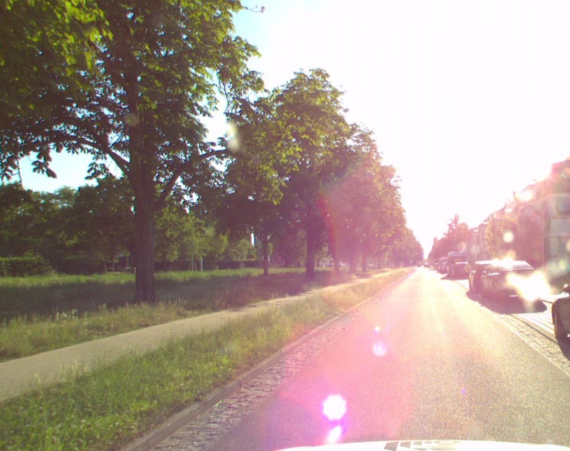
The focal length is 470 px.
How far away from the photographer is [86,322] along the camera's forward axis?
11.0m

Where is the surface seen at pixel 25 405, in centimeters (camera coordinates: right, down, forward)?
(-246, 181, 551)

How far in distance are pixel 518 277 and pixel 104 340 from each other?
1302 centimetres

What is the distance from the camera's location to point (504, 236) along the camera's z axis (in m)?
35.7

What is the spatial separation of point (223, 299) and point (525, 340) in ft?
35.5

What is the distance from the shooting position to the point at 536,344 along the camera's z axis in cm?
762

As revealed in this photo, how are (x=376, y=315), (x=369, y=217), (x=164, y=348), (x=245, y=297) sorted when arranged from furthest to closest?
(x=369, y=217)
(x=245, y=297)
(x=376, y=315)
(x=164, y=348)

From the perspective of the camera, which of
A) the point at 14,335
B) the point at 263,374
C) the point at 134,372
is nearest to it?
the point at 134,372

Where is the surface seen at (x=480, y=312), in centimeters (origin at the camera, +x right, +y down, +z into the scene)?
(584, 256, 1308)

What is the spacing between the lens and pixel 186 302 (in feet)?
47.7

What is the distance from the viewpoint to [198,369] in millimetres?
6871

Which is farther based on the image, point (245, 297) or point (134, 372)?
point (245, 297)

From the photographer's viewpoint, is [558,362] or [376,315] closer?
[558,362]

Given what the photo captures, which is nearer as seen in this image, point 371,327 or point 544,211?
point 371,327

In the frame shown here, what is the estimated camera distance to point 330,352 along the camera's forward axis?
27.0ft

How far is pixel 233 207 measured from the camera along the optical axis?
85.0 feet

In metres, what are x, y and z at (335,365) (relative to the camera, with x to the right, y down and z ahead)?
(0.80, 2.10, 7.13)

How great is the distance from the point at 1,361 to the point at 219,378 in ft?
12.3

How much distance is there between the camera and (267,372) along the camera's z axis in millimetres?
7229

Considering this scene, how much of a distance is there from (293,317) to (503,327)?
504 cm

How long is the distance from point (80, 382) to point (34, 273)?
42.3 metres

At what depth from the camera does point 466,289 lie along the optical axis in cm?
2473

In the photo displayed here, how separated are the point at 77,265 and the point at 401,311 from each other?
41.2 metres
